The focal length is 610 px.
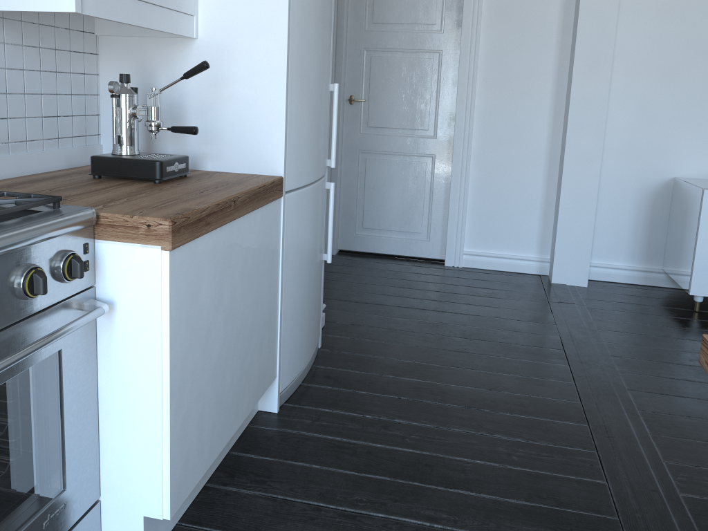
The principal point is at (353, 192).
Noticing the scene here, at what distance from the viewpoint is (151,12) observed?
5.87ft

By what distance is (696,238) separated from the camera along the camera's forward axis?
136 inches

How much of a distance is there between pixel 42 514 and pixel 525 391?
5.98ft

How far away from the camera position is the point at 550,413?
2323 millimetres

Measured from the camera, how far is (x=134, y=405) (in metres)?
1.42

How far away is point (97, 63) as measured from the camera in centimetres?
216

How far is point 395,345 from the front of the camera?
9.48 ft

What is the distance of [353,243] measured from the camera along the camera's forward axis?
4.50 metres

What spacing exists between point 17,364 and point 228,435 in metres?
0.78

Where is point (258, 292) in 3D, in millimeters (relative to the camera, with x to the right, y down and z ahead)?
(-305, 318, 1951)

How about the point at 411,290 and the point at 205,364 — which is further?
the point at 411,290

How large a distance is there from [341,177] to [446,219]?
820 millimetres

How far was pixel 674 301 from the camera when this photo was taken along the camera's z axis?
375cm

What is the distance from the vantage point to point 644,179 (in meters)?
3.97

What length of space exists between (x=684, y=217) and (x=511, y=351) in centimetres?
160

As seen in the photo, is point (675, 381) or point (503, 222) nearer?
point (675, 381)

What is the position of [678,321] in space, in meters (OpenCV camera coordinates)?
(1.81, 0.72, 3.39)

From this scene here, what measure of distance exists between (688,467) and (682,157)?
95.2 inches

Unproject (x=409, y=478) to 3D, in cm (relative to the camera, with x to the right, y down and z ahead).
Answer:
(17, 89, 189)

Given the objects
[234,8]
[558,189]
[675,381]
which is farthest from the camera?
[558,189]

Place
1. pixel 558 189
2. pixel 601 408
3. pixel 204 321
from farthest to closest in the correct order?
pixel 558 189, pixel 601 408, pixel 204 321

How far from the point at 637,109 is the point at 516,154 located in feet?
2.62

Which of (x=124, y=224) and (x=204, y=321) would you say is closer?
(x=124, y=224)
